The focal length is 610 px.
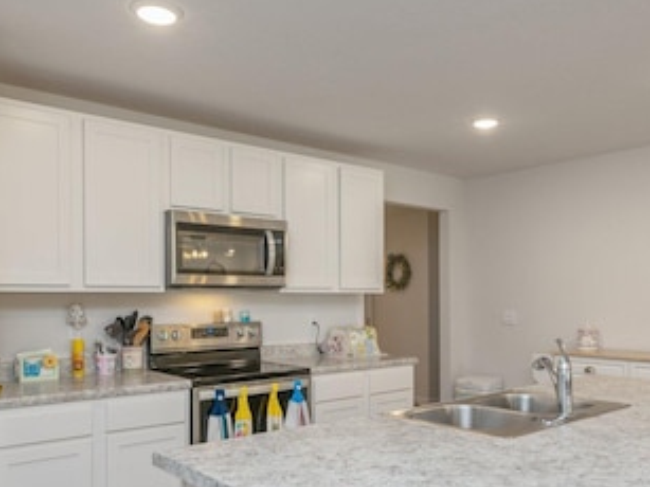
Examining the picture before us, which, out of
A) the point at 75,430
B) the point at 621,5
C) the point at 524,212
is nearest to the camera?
the point at 621,5

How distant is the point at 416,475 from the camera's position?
130 centimetres

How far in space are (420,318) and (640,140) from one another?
262cm

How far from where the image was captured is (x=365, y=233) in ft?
14.3

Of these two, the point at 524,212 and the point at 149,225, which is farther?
the point at 524,212

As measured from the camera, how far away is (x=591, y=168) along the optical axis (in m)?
4.54

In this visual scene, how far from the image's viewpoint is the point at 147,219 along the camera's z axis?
11.0 ft

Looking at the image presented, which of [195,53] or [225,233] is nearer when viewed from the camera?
[195,53]

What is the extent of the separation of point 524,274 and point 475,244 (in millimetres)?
583

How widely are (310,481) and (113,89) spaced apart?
265cm

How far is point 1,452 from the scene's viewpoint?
2502mm

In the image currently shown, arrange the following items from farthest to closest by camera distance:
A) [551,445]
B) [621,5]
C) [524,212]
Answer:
[524,212] → [621,5] → [551,445]

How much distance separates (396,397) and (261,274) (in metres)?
1.25

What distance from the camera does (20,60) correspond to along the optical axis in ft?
9.76

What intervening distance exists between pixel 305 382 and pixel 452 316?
7.28 feet

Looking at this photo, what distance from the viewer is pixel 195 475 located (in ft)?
4.56

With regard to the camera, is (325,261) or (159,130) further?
(325,261)

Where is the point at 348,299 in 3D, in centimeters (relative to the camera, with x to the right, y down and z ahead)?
(19, 45, 464)

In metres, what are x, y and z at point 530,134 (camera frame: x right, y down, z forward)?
(1.37, -0.71, 3.98)

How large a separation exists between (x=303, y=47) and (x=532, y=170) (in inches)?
113

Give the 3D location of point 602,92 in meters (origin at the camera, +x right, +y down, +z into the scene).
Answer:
(1.46, -0.79, 3.15)

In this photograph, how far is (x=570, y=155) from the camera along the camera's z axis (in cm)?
455

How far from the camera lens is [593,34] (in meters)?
2.49
